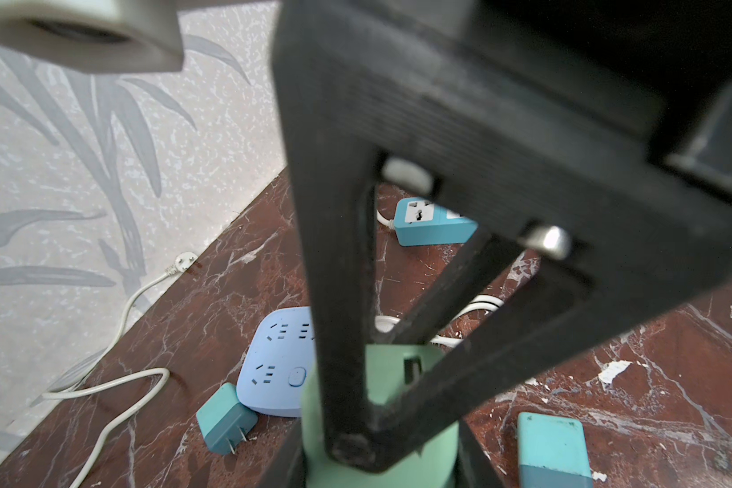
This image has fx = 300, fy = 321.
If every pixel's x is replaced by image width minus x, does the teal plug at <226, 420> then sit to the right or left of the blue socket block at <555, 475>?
right
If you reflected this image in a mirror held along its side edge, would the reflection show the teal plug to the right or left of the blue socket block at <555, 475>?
right
